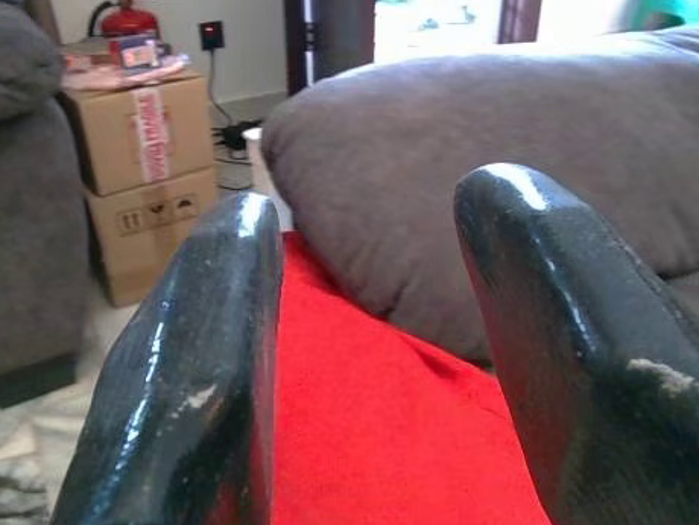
Does pixel x=104, y=108 or pixel x=503, y=352 sit farther from the camera?
pixel x=104, y=108

How far off is pixel x=549, y=137 from whoever took this picture? Round it.
18 in

Is it pixel x=113, y=85 or pixel x=575, y=78 that's closer to the camera?
pixel x=575, y=78

How far does the camera sit from pixel x=268, y=235? Round it.
3 in

From this vantage point, how far off is pixel x=152, y=195? Round it.
45 in

what is distance between pixel x=268, y=235 and pixel x=113, y=85
Round it.
43 in

